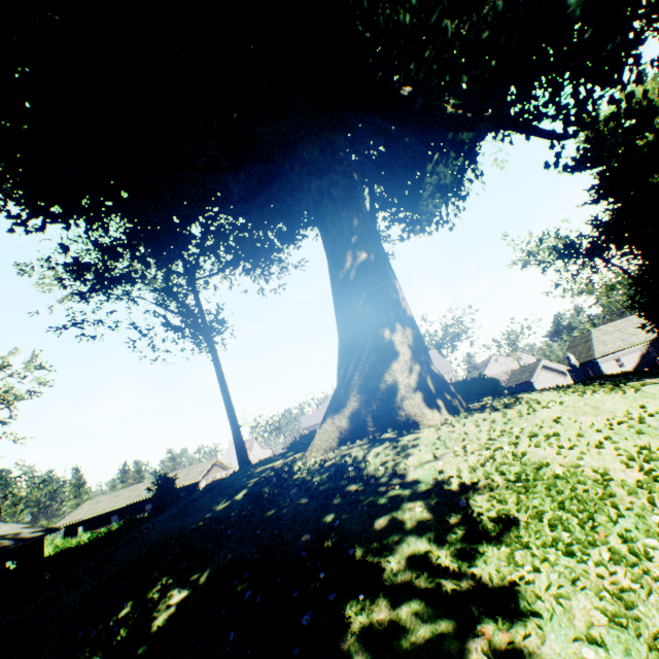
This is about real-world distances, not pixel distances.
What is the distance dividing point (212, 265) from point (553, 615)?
2509 centimetres

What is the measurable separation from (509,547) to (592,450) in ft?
7.43

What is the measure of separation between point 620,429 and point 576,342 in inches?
2556

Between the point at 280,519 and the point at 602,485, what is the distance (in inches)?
204

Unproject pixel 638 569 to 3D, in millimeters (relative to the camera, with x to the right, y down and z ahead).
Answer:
(2762, 2146, 2941)

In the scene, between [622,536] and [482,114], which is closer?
[622,536]

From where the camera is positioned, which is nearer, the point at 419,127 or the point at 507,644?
the point at 507,644

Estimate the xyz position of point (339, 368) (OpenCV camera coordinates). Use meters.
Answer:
(0.27, 1.08, 9.23)

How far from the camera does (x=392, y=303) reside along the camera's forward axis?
930 cm

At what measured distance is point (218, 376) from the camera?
21.3 meters

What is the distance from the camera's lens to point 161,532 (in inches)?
384

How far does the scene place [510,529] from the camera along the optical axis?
154 inches

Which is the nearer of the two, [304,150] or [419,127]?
[304,150]

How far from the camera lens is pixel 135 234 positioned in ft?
60.0

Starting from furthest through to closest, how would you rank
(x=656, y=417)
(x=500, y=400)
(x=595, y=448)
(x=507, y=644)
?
1. (x=500, y=400)
2. (x=656, y=417)
3. (x=595, y=448)
4. (x=507, y=644)

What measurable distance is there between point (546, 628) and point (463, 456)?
3045 mm

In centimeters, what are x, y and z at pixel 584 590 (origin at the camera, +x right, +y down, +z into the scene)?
(232, 238, 300)

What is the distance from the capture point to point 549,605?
9.89 feet

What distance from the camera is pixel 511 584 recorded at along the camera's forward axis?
331 cm

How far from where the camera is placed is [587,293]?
7456cm

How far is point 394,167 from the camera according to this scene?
52.3 feet

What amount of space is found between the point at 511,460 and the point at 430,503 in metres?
1.39

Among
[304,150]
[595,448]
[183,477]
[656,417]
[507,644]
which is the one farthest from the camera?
[183,477]
